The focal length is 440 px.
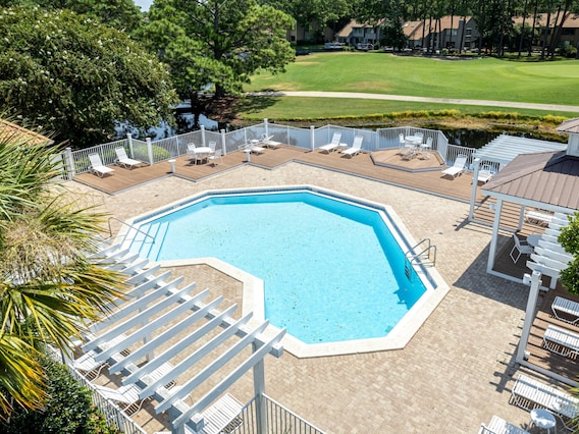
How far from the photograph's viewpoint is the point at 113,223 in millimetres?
15796

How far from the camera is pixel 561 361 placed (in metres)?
8.92

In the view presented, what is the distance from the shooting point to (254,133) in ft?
80.6

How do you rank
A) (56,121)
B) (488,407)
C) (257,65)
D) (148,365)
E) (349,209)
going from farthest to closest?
(257,65) > (56,121) > (349,209) > (488,407) > (148,365)

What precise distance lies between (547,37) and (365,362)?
8072 centimetres

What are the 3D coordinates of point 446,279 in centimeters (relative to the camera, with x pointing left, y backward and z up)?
(-434, -1223, -173)

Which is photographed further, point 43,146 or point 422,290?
point 422,290

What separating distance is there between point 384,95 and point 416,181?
83.7ft

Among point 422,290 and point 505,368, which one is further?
point 422,290

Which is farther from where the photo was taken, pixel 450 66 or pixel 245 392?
pixel 450 66

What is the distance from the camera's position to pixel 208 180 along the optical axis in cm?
2002

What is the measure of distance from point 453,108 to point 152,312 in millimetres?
33712

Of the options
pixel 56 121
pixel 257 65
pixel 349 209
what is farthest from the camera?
pixel 257 65

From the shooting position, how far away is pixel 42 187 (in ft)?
19.4

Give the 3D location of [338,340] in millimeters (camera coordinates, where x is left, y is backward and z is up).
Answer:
(-1203, -10802, -3009)

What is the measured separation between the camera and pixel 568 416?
728 cm

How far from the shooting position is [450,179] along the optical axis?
62.4 feet

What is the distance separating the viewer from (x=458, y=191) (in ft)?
58.3

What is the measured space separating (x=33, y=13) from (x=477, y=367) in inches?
991

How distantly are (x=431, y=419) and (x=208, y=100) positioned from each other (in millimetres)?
39072

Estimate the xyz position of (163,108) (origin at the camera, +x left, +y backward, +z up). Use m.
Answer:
(7.37, -26.06, 6.36)

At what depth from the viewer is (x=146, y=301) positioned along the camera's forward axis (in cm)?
742

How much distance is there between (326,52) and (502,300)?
6947 centimetres
